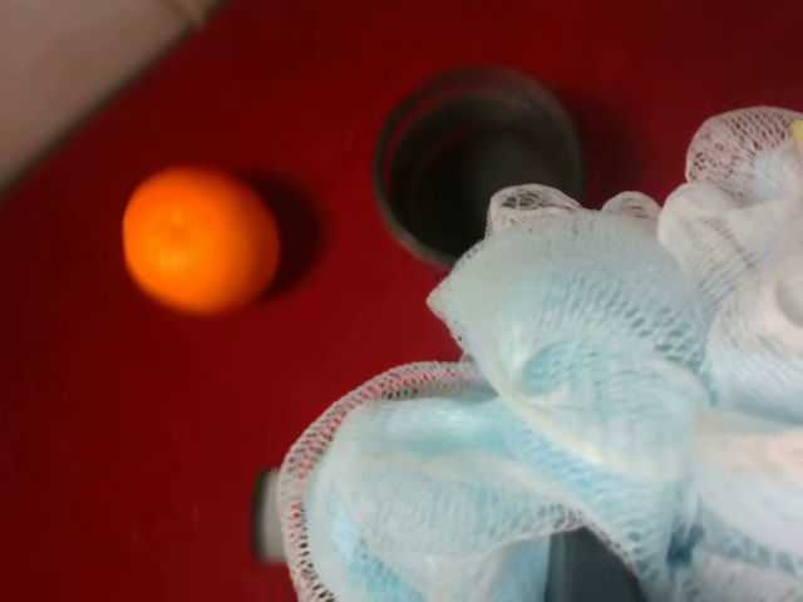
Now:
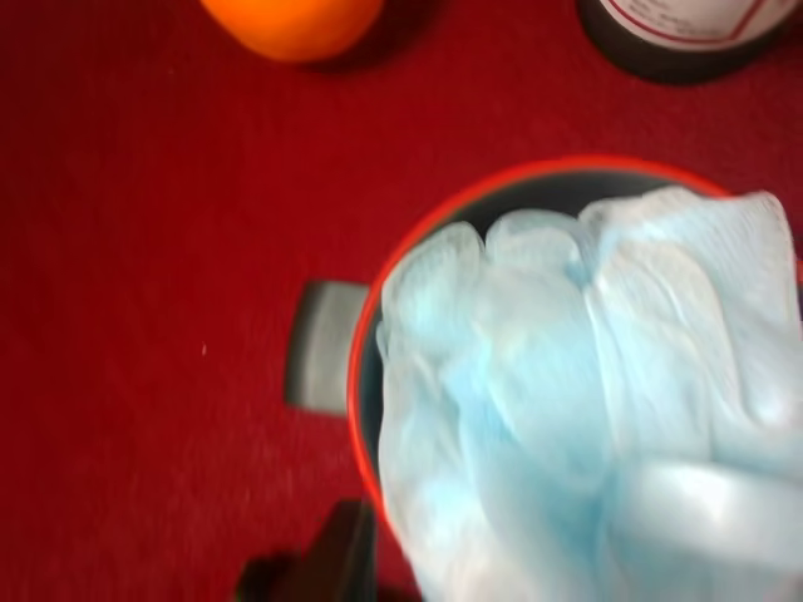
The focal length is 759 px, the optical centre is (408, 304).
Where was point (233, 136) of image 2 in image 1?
[197, 383]
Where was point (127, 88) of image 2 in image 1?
[114, 359]
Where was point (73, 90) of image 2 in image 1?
[75, 367]
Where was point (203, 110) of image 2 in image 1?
[172, 367]
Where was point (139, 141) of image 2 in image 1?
[130, 397]
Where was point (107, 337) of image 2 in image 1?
[132, 546]
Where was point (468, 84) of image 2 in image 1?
[358, 320]
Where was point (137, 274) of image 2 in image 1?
[145, 496]
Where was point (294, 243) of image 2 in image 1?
[253, 456]
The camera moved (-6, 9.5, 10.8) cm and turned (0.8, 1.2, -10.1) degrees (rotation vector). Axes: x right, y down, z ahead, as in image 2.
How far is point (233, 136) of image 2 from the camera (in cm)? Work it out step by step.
Same point in image 1: (197, 383)
Lens distortion: small
Without the rotation = (197, 383) rotated by (-0.8, -1.2, 10.1) degrees = (168, 354)
Shift in y = 354 − 136 = 218 px
Pixels from centre = 354 − 304 = 50 px
Depth = (focal length × move down − pixels from centre × move ahead) ÷ shift = (759 × 9.5 − 50 × 10.8) ÷ 218 = (7210.5 − 540) ÷ 218 = 6670.5 ÷ 218 = 30.6 cm
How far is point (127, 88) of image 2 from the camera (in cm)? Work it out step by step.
Same point in image 1: (114, 359)
Lens distortion: small
Without the rotation = (114, 359) rotated by (-0.8, -1.2, 10.1) degrees = (89, 316)
Shift in y = 316 − 88 = 228 px
Pixels from centre = 316 − 304 = 12 px
Depth = (focal length × move down − pixels from centre × move ahead) ÷ shift = (759 × 9.5 − 12 × 10.8) ÷ 228 = (7210.5 − 129.6) ÷ 228 = 7080.9 ÷ 228 = 31.1 cm
